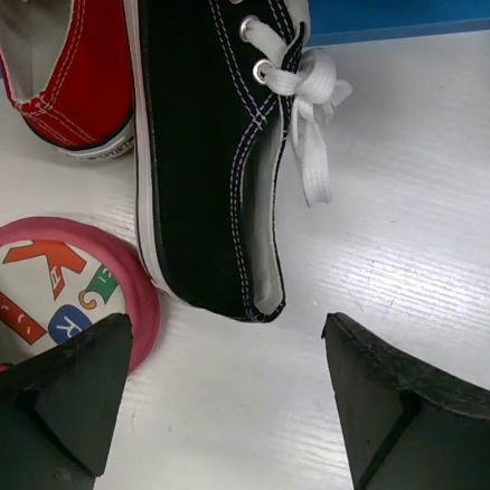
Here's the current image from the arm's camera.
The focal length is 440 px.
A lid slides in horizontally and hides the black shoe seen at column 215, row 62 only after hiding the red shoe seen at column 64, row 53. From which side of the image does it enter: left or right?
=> Left.
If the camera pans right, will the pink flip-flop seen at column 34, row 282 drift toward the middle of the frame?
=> No.
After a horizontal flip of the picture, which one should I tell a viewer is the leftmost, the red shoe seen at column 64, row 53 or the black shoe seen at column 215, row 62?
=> The black shoe.
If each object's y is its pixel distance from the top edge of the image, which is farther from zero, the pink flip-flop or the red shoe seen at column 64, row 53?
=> The pink flip-flop.
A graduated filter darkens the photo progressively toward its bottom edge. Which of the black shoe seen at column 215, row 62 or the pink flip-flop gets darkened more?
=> The pink flip-flop.
